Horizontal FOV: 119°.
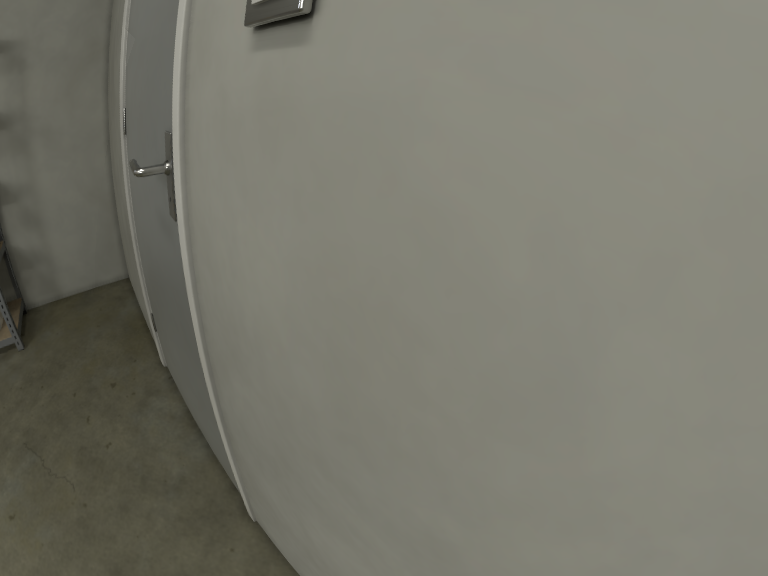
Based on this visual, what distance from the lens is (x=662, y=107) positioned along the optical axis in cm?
8.1

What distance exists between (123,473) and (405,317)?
1354mm

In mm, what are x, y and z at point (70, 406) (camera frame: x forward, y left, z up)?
(1101, 1322, -500)

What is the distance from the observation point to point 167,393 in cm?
131.1

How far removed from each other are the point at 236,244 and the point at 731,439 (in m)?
0.389

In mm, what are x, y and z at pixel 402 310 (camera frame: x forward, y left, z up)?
(194, -10, -12)

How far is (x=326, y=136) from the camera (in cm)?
20.0

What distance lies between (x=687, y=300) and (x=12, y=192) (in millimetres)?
2430

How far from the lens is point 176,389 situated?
134.1 centimetres

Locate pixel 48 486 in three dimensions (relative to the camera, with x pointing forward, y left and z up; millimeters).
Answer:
(783, 1195, -707)

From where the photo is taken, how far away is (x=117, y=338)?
1.510 m

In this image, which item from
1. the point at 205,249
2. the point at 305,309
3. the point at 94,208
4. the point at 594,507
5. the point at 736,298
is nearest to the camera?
the point at 736,298

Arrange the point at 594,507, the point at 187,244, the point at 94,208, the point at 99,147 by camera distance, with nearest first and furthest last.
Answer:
1. the point at 594,507
2. the point at 187,244
3. the point at 99,147
4. the point at 94,208

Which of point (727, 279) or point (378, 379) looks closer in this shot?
point (727, 279)

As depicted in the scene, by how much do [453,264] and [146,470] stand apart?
136.2 centimetres

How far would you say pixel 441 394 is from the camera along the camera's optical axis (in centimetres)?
19.0

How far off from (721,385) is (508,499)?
0.426 feet

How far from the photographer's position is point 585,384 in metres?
0.128

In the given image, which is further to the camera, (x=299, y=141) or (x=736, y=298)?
(x=299, y=141)

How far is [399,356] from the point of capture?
207 mm

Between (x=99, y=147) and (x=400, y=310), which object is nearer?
(x=400, y=310)

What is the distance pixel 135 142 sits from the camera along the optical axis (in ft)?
2.576

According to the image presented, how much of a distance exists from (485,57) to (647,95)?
0.207 feet
